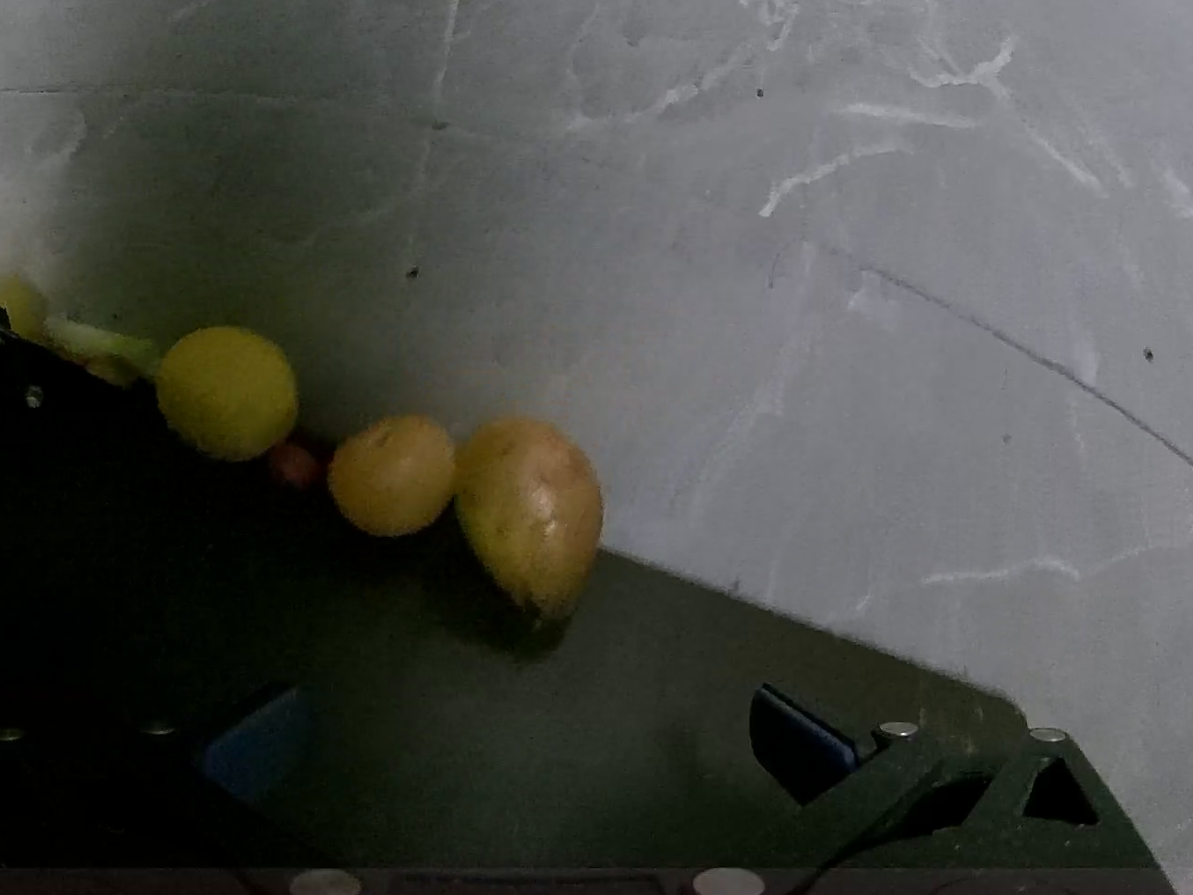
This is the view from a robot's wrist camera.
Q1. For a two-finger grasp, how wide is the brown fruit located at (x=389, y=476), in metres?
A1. 0.043m.

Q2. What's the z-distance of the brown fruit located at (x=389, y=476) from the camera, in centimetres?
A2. 21.8cm.

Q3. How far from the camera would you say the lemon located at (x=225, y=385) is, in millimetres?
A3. 219mm.

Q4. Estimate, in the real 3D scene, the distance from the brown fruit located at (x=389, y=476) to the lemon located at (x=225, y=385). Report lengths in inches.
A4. 2.7in.

